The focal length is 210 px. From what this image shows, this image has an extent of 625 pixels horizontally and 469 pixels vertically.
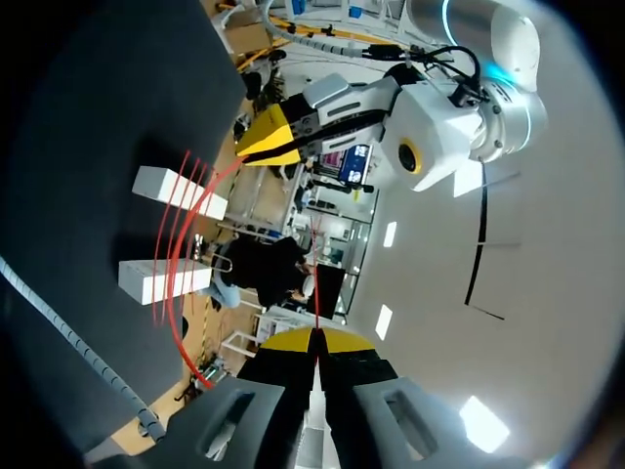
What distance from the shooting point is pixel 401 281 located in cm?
341.4

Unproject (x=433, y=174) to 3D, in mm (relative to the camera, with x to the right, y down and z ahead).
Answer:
(84, -47, 129)

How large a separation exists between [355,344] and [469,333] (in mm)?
2004

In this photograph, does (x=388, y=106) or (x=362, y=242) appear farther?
(x=362, y=242)

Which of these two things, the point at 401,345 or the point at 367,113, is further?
the point at 401,345

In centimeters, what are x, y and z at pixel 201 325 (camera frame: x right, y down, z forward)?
(-142.0, 105.9, 206.4)

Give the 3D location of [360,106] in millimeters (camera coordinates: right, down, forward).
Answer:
(32, -99, 128)

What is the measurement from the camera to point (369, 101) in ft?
0.407

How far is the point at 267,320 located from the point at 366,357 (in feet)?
16.170

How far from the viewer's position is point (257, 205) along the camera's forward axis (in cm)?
315.6

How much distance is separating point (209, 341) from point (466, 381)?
301.1 centimetres

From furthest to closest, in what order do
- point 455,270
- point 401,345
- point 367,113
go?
1. point 401,345
2. point 455,270
3. point 367,113

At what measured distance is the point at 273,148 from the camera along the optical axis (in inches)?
5.68

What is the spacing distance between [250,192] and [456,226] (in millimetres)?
2712

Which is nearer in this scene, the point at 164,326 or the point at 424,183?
the point at 424,183

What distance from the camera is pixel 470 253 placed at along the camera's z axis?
1.701 meters

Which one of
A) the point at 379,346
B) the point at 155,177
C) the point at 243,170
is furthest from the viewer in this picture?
the point at 379,346

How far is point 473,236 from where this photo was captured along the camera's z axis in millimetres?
1701

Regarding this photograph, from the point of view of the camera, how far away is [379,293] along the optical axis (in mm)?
4449

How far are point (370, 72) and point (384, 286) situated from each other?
3.983 metres

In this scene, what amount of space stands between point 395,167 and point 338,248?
218.39 inches

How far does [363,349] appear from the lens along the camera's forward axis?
78 mm

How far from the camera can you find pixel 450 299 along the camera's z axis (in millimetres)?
1836
